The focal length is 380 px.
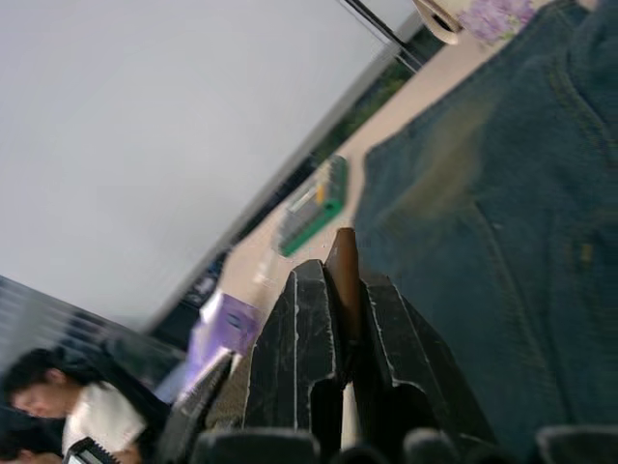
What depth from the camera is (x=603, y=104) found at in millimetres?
232

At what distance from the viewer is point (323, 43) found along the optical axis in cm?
63.5

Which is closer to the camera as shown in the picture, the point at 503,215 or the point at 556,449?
the point at 556,449

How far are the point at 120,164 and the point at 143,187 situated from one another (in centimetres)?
7.4

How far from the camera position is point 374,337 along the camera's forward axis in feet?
0.22

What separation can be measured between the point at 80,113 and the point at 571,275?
0.94 m

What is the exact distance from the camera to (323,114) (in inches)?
28.46

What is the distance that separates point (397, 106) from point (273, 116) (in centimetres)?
30.6

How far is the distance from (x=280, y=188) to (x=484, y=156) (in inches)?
23.15

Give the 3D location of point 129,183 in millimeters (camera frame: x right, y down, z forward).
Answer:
(-451, -121, 942)

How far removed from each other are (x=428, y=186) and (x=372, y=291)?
31.0 centimetres

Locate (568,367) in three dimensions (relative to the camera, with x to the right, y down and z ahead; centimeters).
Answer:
(12.5, 6.6, 18.2)

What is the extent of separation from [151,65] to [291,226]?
0.44 meters

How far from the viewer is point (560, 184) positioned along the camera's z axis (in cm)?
23.2

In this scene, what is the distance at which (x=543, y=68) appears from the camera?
0.29 metres

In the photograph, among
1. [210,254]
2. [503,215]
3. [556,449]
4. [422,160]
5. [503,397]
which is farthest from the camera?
[210,254]

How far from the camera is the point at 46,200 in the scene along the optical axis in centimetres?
102.2

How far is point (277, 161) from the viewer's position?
816mm

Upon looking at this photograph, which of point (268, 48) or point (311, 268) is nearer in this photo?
point (311, 268)

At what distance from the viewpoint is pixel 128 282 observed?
48.53 inches

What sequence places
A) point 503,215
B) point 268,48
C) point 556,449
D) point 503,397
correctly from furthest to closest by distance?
1. point 268,48
2. point 503,215
3. point 503,397
4. point 556,449

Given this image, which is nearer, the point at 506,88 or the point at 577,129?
the point at 577,129

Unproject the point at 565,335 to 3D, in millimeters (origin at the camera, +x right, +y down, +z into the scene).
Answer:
(129, 52, 189)
